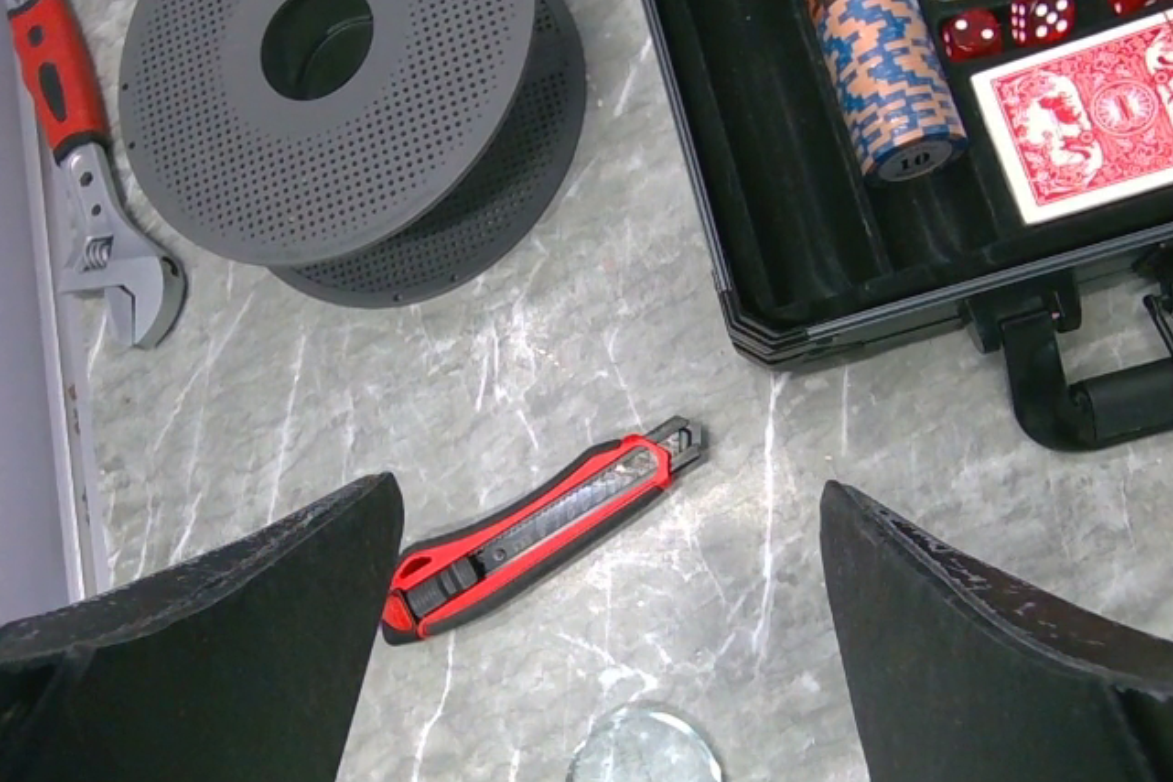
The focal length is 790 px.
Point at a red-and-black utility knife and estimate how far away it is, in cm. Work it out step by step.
Location: (535, 532)
Edge pixels: (524, 498), (560, 565)
Size in pixels = √((560 − 524)² + (565 − 498)²) = 76 px
Physical size ≈ 3.2 cm
Depth = focal length × physical size ÷ size in pixels = 790 × 3.2 ÷ 76 = 33.3 cm
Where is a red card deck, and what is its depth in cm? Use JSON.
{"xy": [1129, 108], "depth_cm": 28.7}
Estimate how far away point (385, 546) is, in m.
0.141
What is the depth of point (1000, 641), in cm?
7.6
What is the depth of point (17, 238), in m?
0.469
